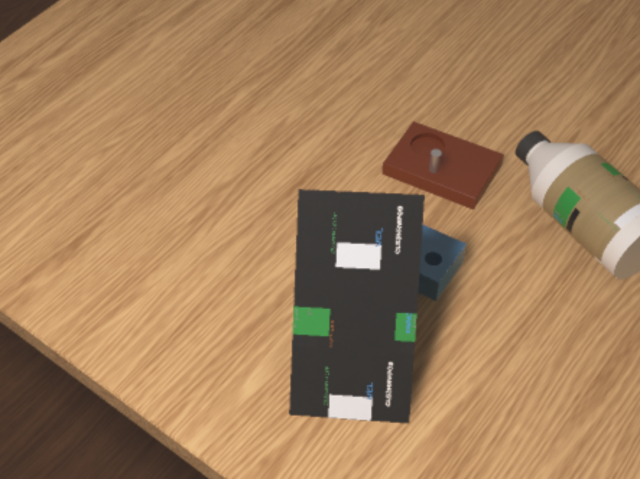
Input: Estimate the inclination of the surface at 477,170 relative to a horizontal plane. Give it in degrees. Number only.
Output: 0
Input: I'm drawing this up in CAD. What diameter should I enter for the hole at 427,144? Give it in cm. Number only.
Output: 3.2
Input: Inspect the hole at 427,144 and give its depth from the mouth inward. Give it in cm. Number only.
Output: 0.6
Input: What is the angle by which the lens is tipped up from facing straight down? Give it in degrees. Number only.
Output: 40
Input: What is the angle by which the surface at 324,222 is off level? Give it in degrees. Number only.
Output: 48
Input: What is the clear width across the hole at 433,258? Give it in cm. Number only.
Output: 1.5
